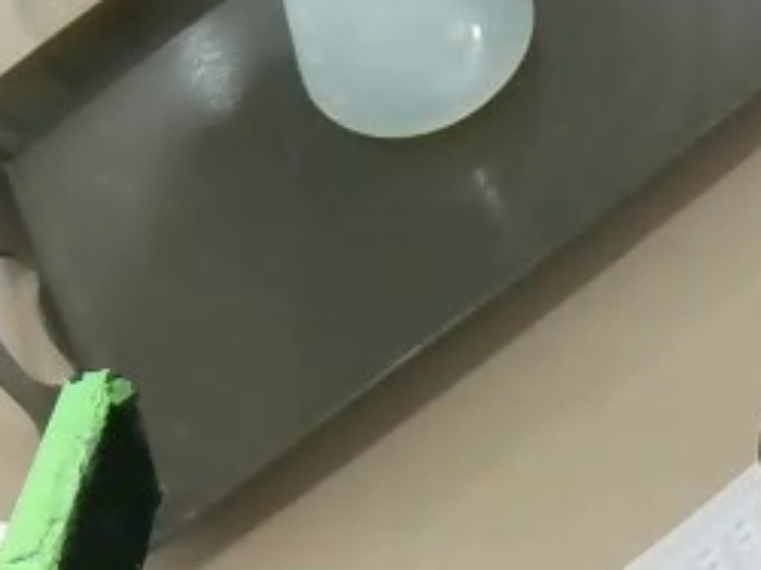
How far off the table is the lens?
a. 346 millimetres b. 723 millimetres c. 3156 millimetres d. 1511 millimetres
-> a
